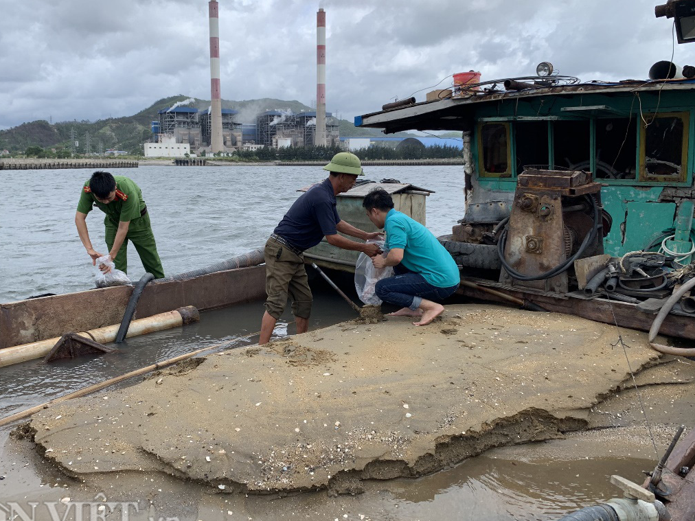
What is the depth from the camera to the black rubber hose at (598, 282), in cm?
601.6
